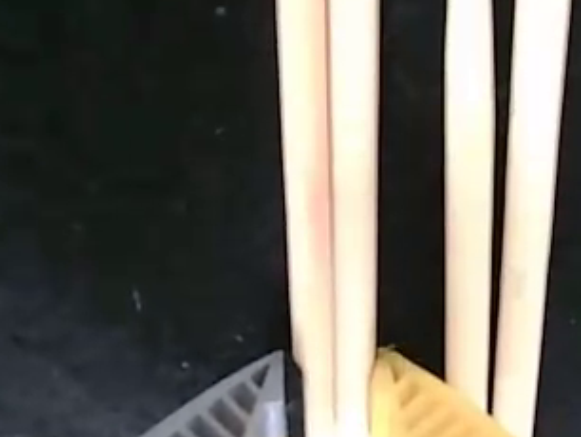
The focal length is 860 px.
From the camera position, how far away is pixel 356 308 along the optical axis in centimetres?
11.2

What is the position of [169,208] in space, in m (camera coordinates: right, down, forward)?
(-0.015, -0.001, 0.109)

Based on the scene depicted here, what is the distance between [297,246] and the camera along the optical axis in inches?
4.33

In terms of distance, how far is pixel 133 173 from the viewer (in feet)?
0.353

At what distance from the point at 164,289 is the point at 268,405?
21 millimetres

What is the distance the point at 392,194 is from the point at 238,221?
2.0 cm

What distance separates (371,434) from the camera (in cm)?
11.5

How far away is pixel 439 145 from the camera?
0.340 feet

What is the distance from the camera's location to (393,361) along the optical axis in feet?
0.377

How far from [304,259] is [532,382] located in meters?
0.036

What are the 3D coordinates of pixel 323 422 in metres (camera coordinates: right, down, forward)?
(0.005, 0.028, 0.117)

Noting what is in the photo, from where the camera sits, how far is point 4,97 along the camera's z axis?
0.105m

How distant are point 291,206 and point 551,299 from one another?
36 millimetres

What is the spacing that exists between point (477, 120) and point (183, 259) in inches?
1.62

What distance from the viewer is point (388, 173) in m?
0.106

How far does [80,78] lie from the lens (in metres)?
0.103

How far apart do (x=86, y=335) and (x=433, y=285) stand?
0.154 ft

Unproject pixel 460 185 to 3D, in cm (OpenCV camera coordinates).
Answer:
(2.1, -0.4, 10.5)
